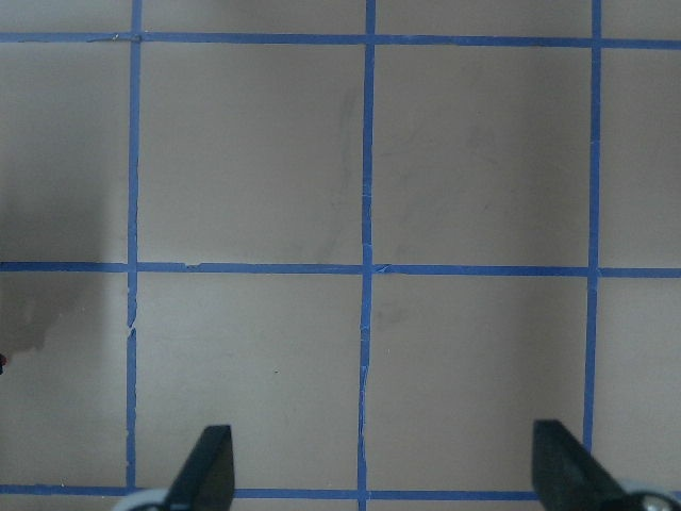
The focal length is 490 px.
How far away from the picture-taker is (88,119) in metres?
0.508

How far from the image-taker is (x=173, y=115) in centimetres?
50.9

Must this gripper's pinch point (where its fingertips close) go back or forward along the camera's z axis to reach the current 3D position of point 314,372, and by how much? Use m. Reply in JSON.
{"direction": "forward", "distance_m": 0.357}

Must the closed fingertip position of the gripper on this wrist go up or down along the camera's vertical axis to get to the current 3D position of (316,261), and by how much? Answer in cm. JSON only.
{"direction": "up", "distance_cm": 5.3}

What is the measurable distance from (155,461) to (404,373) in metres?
0.278

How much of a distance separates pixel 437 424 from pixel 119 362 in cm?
33.9

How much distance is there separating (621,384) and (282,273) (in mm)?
376

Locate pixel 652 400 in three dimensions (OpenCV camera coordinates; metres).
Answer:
(0.328, 0.152, 0.520)

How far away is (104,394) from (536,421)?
454 millimetres

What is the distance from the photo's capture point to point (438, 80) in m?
0.510

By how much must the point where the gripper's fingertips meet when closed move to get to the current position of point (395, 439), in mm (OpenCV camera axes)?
(44, 134, 359)

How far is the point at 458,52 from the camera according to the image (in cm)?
50.9

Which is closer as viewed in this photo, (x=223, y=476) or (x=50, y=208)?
(x=223, y=476)

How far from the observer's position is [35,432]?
1.693 ft

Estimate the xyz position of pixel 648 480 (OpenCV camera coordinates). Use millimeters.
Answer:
(326, 238, 522)

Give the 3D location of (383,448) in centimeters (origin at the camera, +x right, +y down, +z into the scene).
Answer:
(4.4, 20.2, 52.0)

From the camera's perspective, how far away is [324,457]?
1.705 feet

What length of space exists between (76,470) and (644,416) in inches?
23.70

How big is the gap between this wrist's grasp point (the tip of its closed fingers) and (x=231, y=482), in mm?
48

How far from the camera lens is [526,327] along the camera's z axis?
51.8 cm

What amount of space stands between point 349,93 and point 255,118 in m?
0.100

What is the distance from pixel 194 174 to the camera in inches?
20.11

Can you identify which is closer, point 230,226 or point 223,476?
point 223,476

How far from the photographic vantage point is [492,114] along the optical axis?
51.1 centimetres
